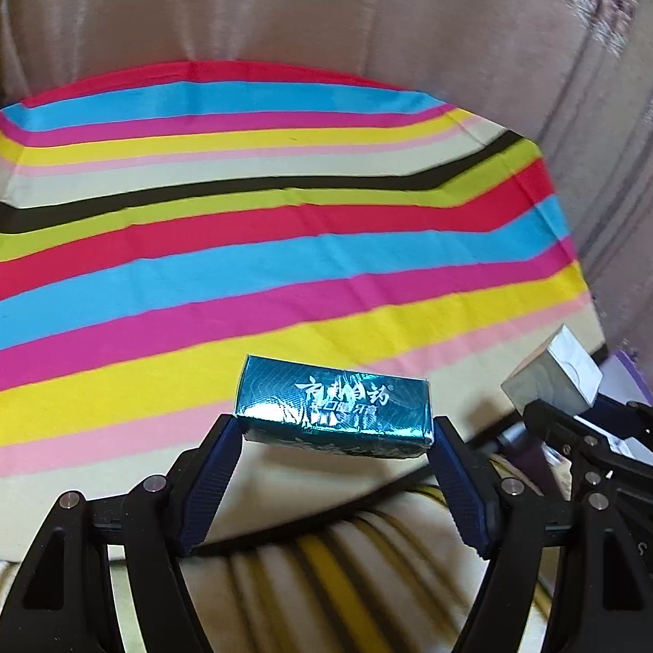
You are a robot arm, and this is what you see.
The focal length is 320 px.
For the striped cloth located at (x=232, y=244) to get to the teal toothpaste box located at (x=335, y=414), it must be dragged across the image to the right.
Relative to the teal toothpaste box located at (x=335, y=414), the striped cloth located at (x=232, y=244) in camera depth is farther.
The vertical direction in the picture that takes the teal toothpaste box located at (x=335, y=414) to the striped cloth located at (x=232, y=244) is up.
